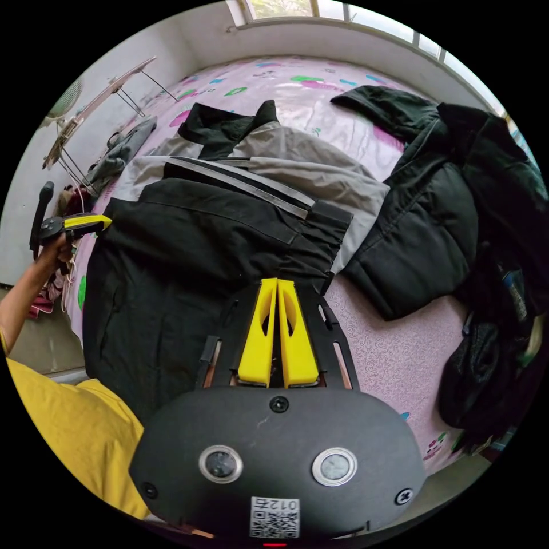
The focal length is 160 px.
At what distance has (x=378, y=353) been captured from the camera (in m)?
0.231

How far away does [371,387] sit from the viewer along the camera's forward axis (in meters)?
0.220

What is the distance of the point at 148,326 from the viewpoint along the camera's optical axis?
0.825 feet

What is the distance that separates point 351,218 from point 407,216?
13.2 cm

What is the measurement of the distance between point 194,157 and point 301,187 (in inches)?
10.97

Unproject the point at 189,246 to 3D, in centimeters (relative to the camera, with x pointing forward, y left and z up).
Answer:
(23.8, 14.2, 5.5)

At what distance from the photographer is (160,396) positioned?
0.770ft

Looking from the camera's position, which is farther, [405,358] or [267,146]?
[267,146]

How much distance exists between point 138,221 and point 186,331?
25.7 centimetres

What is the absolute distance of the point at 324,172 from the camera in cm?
24.0

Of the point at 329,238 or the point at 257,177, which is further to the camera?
the point at 257,177

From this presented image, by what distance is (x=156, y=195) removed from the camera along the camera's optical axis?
0.251m

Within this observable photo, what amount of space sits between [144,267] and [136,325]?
123 mm

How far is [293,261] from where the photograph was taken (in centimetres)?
20.7

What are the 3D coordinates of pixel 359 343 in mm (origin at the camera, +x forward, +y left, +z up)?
(241, -144, -109)

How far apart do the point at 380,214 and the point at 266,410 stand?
1.090ft

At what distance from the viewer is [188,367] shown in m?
0.232

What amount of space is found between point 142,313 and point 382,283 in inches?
17.54

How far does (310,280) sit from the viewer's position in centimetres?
20.2

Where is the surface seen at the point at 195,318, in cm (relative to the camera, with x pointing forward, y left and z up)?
(24.5, 13.4, -6.4)

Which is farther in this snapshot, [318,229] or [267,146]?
[267,146]
